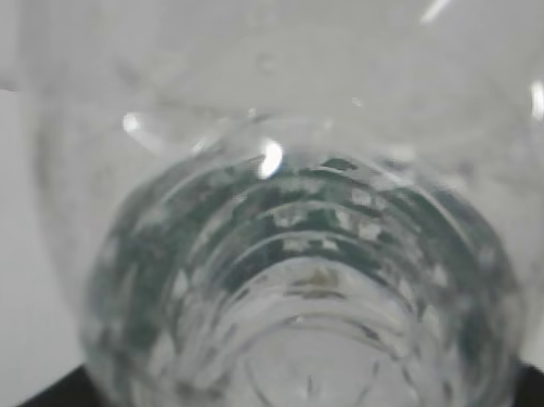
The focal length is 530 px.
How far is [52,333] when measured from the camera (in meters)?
0.338

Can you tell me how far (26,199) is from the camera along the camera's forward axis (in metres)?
0.442

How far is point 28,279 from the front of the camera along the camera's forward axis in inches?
14.70

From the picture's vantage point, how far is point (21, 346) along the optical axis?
33.0 centimetres

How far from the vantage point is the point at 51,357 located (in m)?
0.324

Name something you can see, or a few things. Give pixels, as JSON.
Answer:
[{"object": "bottle", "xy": [301, 265]}]

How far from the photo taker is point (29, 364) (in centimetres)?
32.0

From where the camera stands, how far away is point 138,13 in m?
0.365

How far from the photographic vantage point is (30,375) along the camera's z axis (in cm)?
31.4
